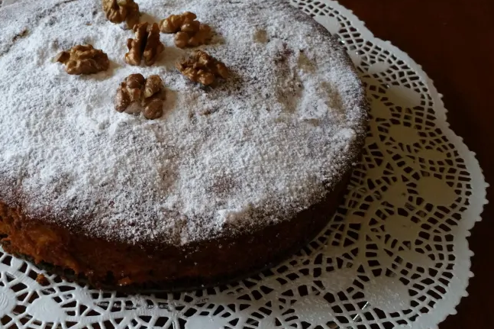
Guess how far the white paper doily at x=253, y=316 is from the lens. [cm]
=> 40.5cm
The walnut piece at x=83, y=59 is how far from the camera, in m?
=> 0.453m
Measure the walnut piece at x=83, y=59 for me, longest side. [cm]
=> 3.1cm
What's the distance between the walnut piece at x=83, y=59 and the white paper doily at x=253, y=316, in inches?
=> 6.7in
